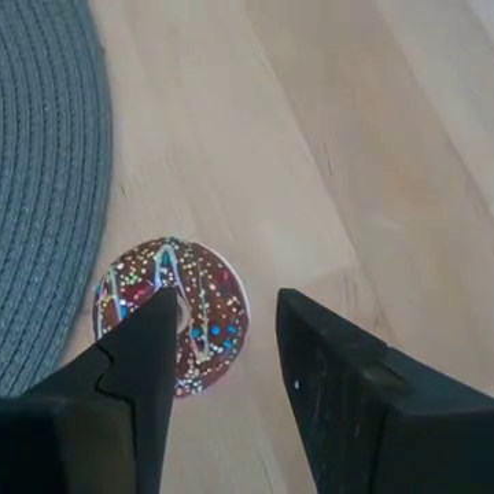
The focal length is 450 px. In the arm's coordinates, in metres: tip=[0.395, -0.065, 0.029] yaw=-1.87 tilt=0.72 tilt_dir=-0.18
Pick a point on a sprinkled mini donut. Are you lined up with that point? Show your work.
Sprinkled mini donut: pixel (205, 276)
Spot straight below the gripper: (229, 335)
Error right in the image ≈ -0.006 m
Error up in the image ≈ 0.017 m
Image right, in the arm's axes = (cos(yaw), sin(yaw)) = (cos(-1.87), sin(-1.87)) = (-0.295, -0.956)
Image up, in the arm's axes = (-sin(yaw), cos(yaw)) = (0.956, -0.295)
Move = error right × image right + error up × image up = -0.006 × (-0.295, -0.956) + 0.017 × (0.956, -0.295) = (0.018, 0.001) m
Goal = tip + move = (0.395, -0.065) + (0.018, 0.001) = (0.413, -0.064) m
Distance to move = √(0.018² + 0.001²) = 0.018 m
Lined up (within 0.02 m)? 0.018 < 0.02, so yes
